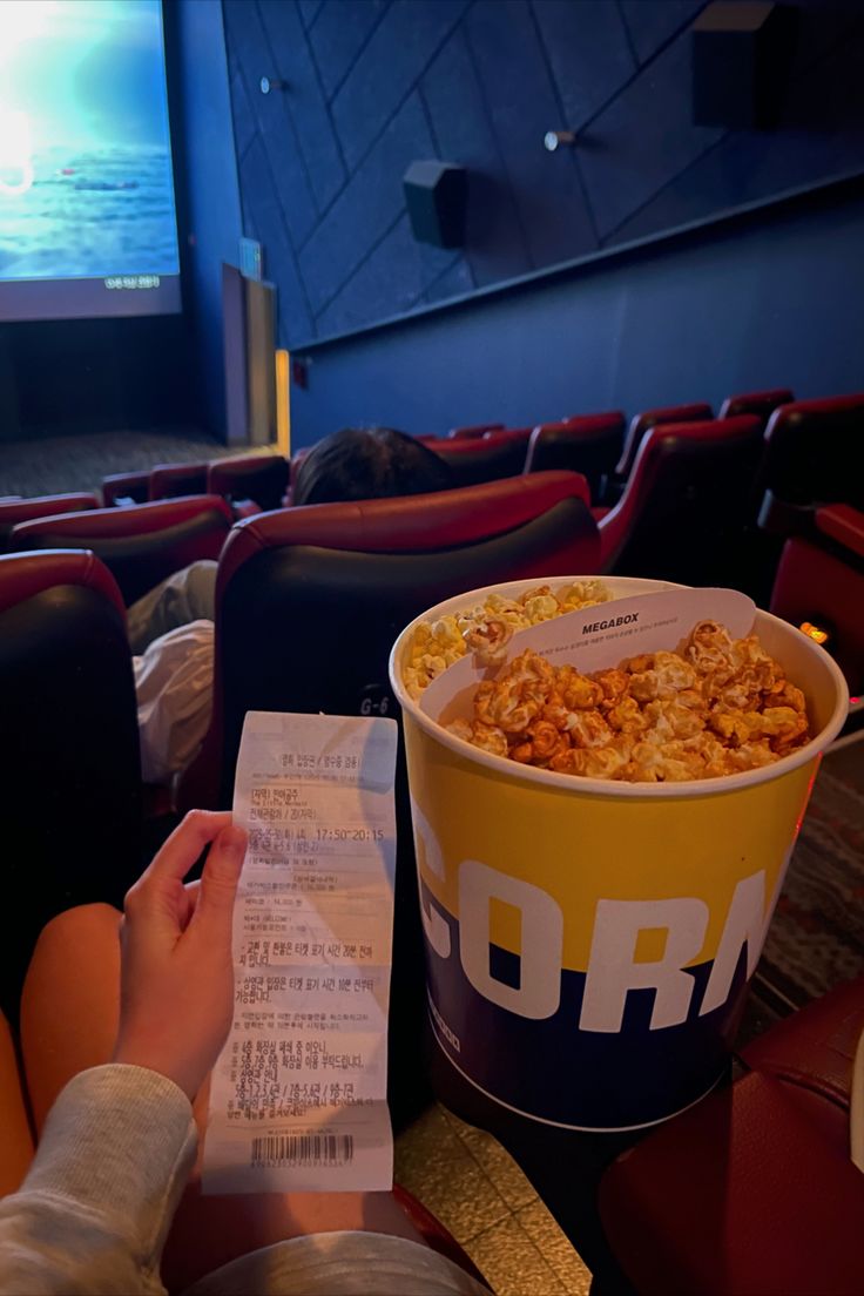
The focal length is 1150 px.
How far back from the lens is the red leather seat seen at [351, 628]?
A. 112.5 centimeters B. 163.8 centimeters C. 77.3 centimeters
A
